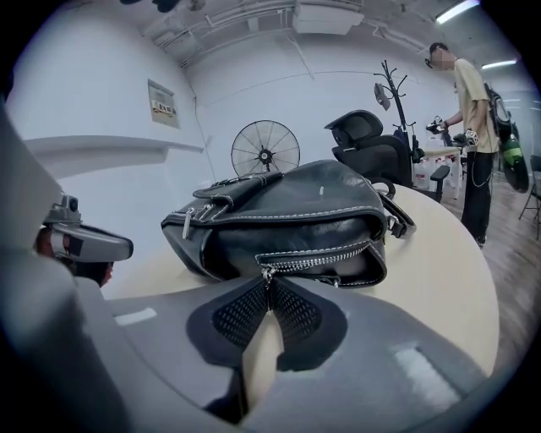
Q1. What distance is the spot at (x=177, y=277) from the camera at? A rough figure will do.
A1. 8 in

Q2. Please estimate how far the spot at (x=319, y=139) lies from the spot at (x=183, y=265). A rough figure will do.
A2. 73 in

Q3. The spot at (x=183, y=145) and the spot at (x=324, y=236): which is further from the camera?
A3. the spot at (x=183, y=145)

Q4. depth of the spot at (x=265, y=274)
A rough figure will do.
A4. 4 in

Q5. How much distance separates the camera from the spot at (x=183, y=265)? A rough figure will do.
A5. 9 in

